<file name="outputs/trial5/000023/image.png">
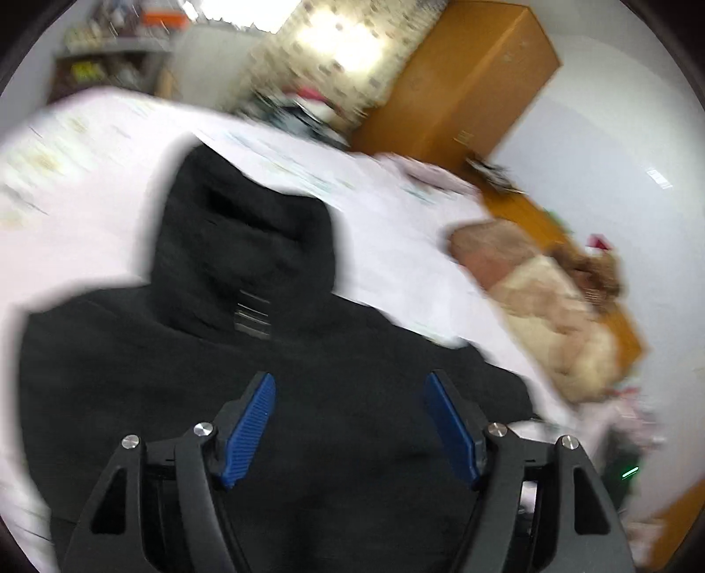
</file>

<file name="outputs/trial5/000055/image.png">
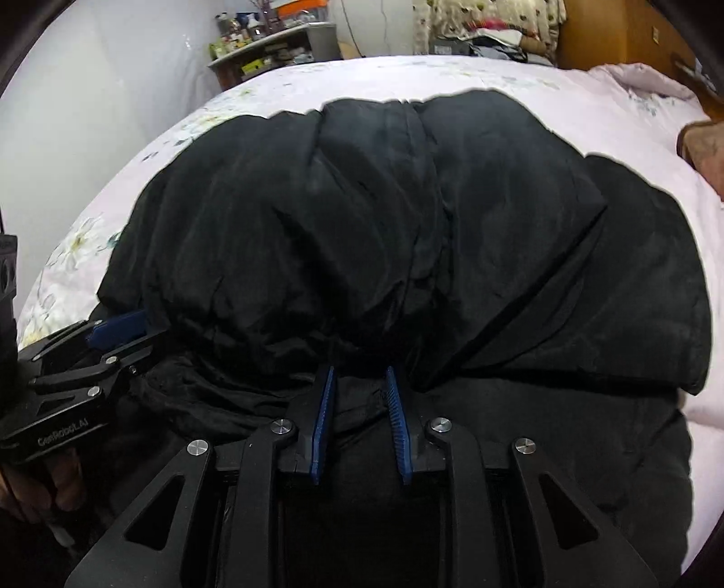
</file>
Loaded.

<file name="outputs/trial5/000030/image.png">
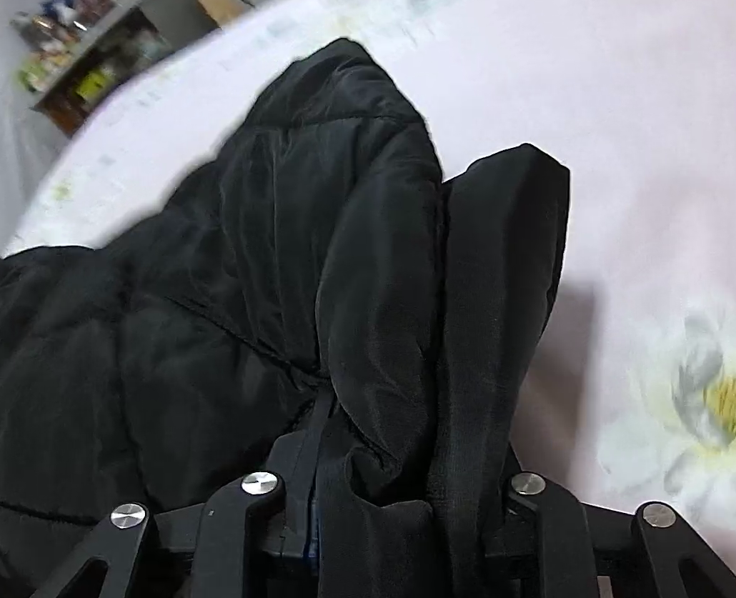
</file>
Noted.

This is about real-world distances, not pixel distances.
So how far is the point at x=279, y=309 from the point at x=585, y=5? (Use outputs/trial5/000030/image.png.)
The distance is about 37 cm.
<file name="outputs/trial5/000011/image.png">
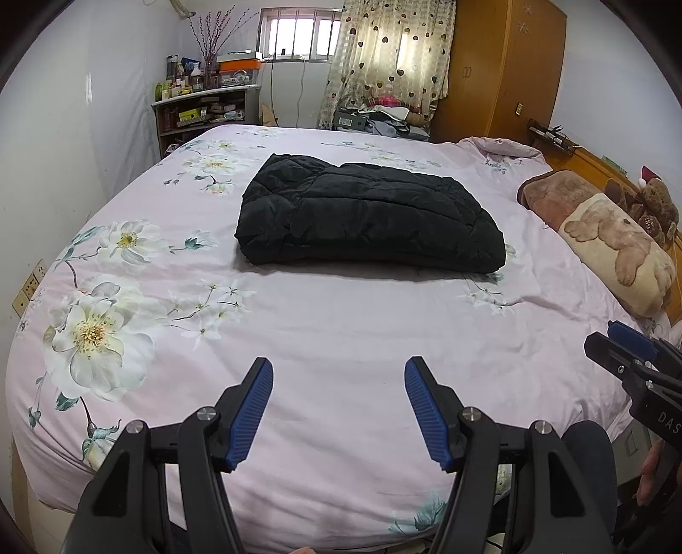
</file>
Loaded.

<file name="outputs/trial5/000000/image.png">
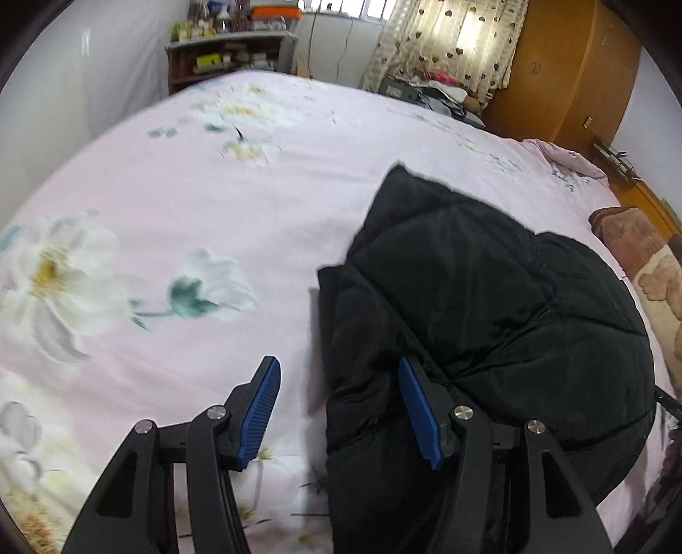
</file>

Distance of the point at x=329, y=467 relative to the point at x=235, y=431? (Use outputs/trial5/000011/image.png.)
Approximately 19 cm.
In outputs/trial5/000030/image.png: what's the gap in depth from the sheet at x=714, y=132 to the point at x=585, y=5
Close to 12 cm.
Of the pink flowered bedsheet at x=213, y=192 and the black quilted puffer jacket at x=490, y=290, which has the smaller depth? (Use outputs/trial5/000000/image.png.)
The closer one is the black quilted puffer jacket.
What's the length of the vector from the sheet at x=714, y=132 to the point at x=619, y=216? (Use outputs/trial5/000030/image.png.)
I get 9 cm.
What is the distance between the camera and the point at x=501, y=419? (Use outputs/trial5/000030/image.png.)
It's 9 cm away.
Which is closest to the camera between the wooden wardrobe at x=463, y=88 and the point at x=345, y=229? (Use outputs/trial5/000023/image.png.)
The point at x=345, y=229 is closer to the camera.
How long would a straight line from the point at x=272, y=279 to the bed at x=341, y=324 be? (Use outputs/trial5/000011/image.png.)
It comes to 12 cm.
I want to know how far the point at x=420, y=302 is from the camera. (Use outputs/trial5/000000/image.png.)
The camera is 12 cm from the point at x=420, y=302.
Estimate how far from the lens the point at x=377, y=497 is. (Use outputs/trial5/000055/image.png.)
8 cm, roughly.
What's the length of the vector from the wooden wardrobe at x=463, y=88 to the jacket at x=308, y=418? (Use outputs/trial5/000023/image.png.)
Around 156 cm, point to point.
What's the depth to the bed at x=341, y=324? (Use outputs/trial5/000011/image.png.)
Estimated at 34 cm.
